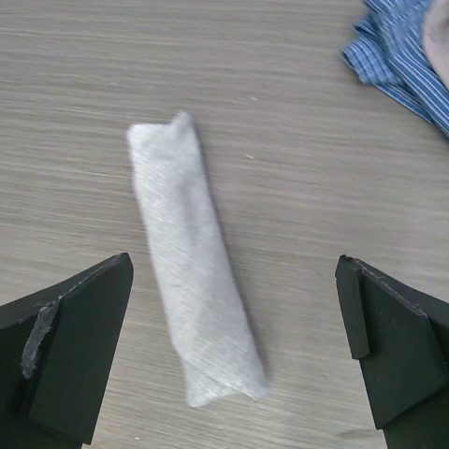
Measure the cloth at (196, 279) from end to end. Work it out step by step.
Real span ≈ 23.0 cm
Endpoints: (156, 124), (227, 395)
Span in pixels = √((227 − 156)² + (395 − 124)²) = 280 px
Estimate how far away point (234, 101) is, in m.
0.370
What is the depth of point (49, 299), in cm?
9.5
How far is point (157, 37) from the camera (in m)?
0.399
